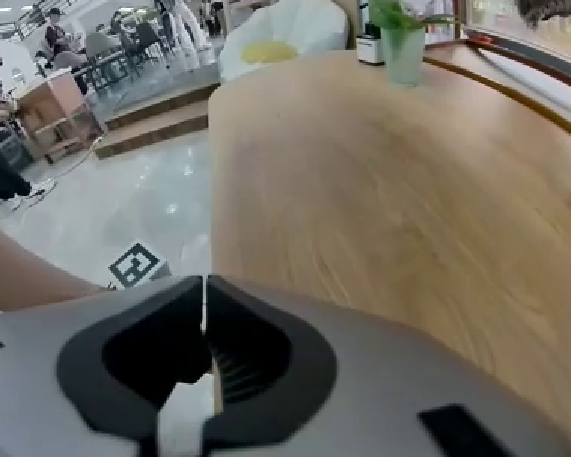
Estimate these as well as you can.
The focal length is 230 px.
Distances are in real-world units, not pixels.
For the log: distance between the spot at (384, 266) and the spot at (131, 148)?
The direct distance between the spot at (384, 266) and the spot at (131, 148) works out to 171.7 centimeters.
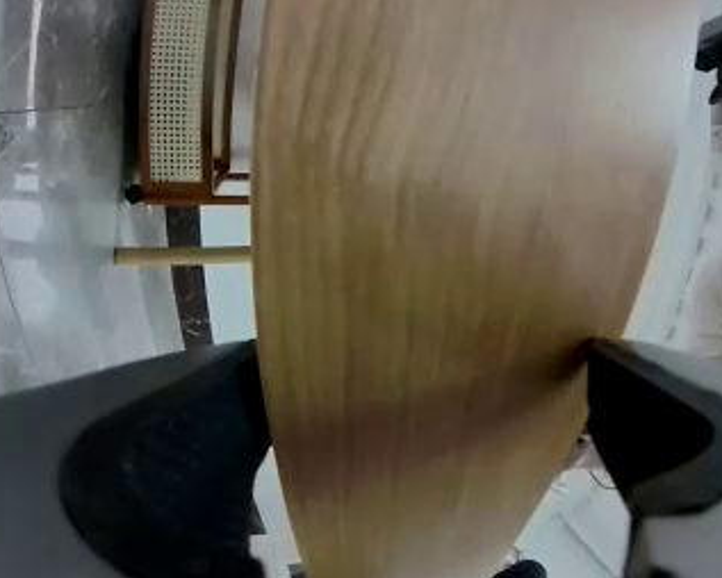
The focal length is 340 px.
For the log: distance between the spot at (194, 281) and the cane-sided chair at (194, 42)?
The direct distance between the spot at (194, 281) and the cane-sided chair at (194, 42) works out to 72.7 centimeters.
